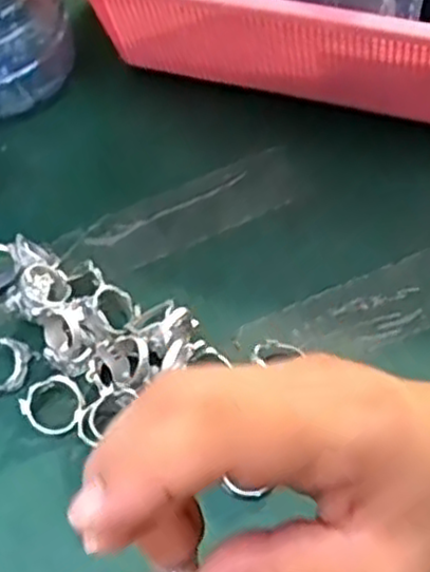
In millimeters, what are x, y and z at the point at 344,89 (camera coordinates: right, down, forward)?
(74, -112, 437)

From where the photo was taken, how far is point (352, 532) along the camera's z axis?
0.200 meters

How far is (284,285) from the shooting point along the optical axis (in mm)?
381

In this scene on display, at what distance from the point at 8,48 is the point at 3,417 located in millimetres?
244

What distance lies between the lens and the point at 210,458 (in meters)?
0.169

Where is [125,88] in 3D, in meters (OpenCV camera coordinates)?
(-0.056, -0.125, 0.496)

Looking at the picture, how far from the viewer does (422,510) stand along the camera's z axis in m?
0.191

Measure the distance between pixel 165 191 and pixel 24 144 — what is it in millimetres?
98

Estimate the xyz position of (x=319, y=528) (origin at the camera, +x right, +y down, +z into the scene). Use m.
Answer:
(0.029, 0.066, 0.204)

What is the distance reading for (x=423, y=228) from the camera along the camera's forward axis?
1.335 feet

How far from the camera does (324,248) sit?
1.294ft

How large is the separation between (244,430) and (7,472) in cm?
20.3

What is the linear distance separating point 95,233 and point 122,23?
13.0 centimetres

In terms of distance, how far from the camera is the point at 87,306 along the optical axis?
1.201 ft

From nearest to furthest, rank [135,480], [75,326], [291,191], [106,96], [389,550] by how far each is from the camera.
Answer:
[135,480] → [389,550] → [75,326] → [291,191] → [106,96]

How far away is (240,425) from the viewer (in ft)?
0.561

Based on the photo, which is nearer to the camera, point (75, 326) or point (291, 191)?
point (75, 326)

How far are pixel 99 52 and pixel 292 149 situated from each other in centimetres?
15.7

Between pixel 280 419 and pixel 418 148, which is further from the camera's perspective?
pixel 418 148

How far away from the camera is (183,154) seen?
454 millimetres

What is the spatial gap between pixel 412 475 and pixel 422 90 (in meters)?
0.283

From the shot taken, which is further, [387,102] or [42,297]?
[387,102]

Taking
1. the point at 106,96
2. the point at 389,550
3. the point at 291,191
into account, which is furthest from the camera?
the point at 106,96
